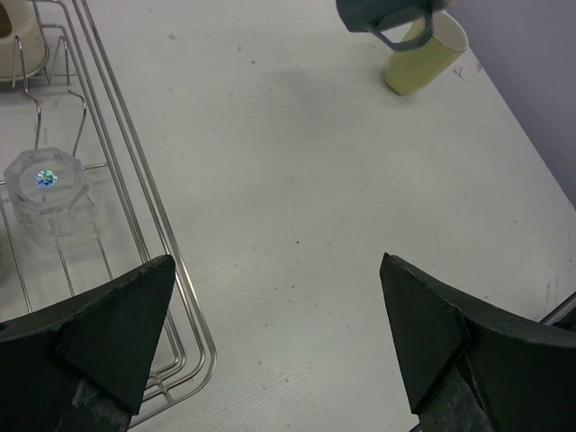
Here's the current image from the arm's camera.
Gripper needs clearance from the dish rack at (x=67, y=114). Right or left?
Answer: right
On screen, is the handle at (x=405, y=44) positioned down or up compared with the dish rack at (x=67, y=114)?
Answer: up
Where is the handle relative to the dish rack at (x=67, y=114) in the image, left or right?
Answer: right
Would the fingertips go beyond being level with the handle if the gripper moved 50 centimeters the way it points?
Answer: yes
